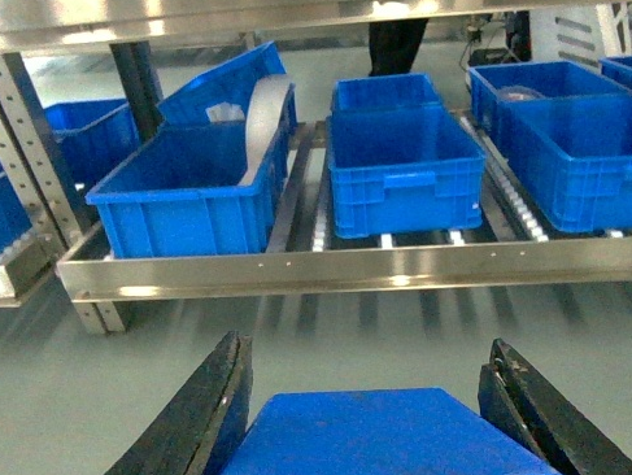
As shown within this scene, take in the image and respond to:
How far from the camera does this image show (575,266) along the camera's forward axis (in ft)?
3.399

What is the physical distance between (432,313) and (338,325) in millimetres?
256

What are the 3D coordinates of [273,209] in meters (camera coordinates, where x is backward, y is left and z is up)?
(-1.212, 0.099, 0.064)

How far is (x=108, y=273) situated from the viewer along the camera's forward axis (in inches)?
44.50

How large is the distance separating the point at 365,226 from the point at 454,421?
1.048 meters

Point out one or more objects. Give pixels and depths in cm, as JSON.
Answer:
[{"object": "solid blue plastic block", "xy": [393, 460], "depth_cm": 7.2}]

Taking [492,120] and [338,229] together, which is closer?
[338,229]

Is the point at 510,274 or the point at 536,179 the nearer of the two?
the point at 510,274

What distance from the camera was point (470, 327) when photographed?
1.348m

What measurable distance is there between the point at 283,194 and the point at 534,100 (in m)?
0.704

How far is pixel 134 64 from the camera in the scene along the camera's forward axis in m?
1.649

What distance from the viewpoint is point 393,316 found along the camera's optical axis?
1.410 metres

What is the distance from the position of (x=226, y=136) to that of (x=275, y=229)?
42.4 cm

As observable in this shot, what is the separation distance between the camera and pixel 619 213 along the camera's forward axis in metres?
1.048

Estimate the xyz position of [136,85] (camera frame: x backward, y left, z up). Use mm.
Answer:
(-1692, 582, 496)

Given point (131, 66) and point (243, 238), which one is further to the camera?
point (131, 66)

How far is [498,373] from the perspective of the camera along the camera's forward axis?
0.463ft

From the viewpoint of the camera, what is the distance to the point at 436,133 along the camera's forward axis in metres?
1.431
